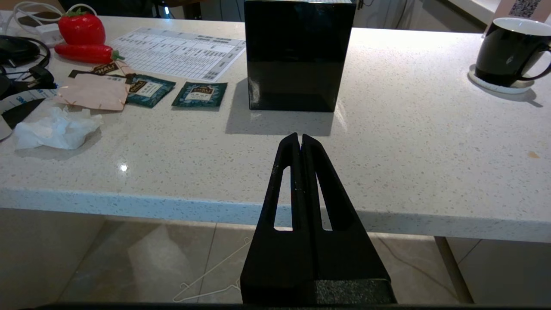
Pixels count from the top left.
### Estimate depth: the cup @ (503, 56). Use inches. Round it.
19

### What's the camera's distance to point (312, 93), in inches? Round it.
16

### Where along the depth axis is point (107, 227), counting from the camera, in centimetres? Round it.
127

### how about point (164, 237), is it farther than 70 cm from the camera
Yes.

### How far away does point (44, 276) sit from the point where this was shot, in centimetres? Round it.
95

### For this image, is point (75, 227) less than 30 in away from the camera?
No.

